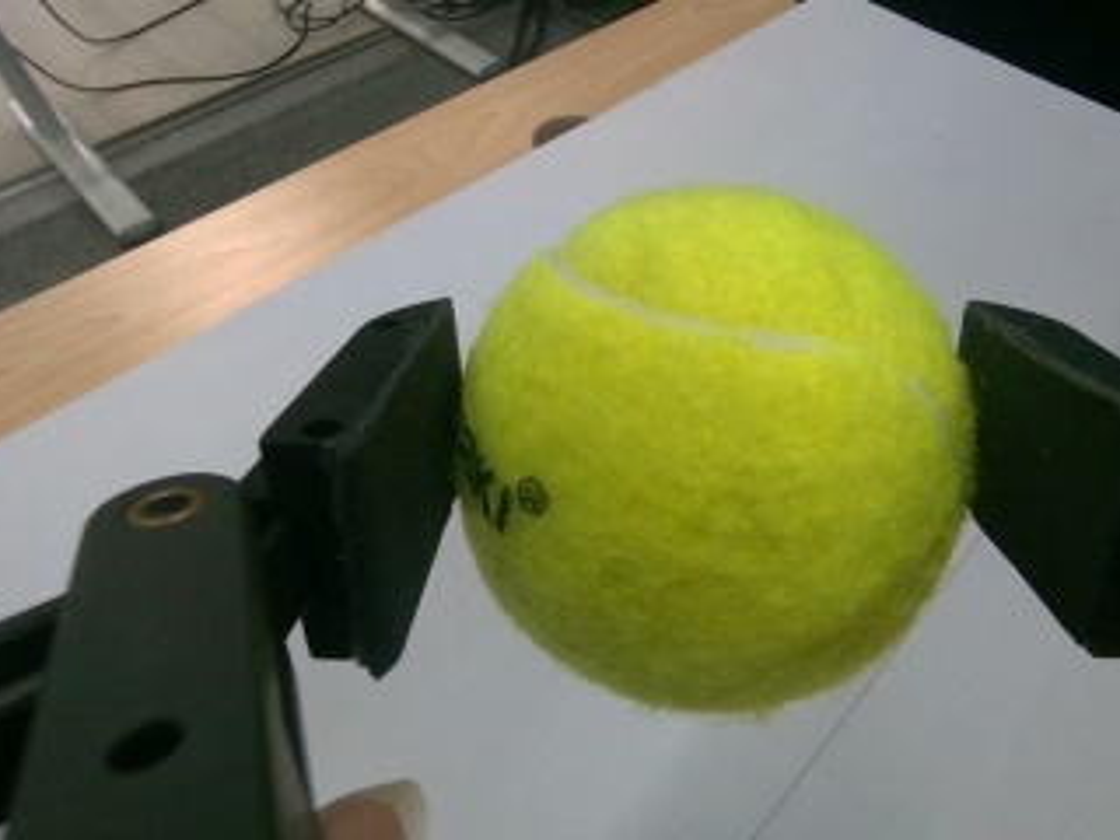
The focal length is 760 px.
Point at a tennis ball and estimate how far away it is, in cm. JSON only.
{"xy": [712, 449], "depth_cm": 6.6}
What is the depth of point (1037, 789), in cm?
23.6
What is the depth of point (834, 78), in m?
0.484
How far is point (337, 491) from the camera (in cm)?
7.2
